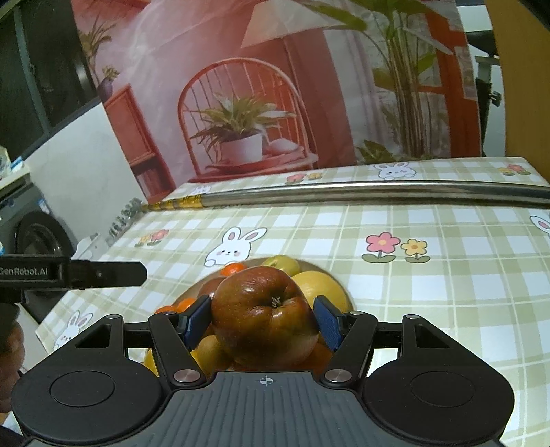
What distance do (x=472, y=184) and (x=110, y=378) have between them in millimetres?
398

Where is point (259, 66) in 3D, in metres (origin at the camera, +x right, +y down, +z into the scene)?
(-0.015, -0.466, 0.574)

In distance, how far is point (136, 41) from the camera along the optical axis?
0.579 metres

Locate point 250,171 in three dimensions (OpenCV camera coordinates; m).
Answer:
(-0.044, -0.219, 0.795)

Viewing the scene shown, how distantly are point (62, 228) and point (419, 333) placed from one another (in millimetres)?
1719

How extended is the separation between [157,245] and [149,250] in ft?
0.065

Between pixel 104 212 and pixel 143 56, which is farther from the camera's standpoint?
pixel 104 212

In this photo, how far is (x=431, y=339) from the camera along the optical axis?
6.7 centimetres

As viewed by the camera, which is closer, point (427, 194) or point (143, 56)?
point (427, 194)

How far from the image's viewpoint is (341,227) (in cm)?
32.8

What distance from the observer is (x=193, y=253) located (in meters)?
0.390

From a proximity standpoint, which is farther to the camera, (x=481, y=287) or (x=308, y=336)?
(x=481, y=287)

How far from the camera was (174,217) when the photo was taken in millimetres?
543

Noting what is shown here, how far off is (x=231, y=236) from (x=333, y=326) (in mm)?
308

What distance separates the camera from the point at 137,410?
0.039m

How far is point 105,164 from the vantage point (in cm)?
119.9

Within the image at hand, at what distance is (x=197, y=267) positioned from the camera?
0.355 meters

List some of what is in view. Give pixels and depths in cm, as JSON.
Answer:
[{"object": "red-brown apple", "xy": [264, 316], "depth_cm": 11.3}]
